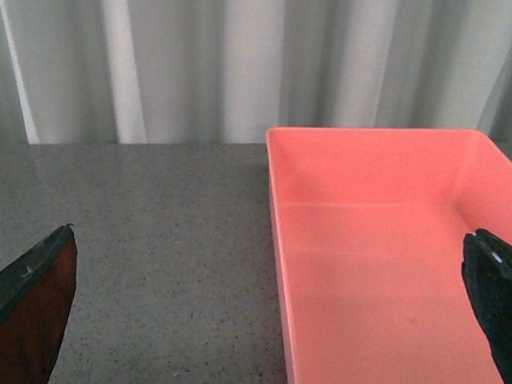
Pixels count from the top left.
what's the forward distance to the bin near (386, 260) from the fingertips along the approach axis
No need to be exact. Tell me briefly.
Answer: 29 centimetres.
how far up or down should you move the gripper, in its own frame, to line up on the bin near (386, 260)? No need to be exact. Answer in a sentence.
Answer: The gripper should go 29 centimetres down.
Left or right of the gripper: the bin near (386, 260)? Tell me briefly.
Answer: right
